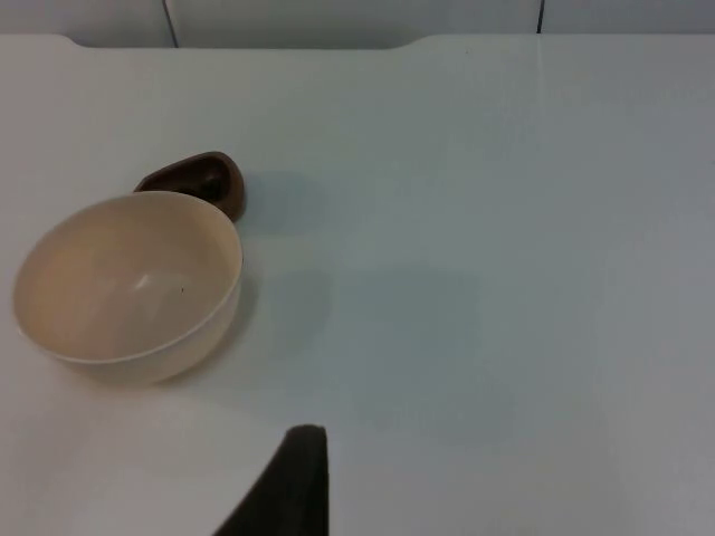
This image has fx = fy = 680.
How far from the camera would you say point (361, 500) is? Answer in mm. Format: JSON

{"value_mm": 398}

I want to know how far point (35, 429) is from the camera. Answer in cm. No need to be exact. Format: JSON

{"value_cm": 44}

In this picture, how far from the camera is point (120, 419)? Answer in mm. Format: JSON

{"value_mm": 445}

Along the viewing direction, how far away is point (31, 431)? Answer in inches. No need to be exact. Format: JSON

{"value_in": 17}

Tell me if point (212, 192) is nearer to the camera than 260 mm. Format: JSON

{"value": false}

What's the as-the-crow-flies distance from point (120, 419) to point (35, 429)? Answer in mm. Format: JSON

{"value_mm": 55}

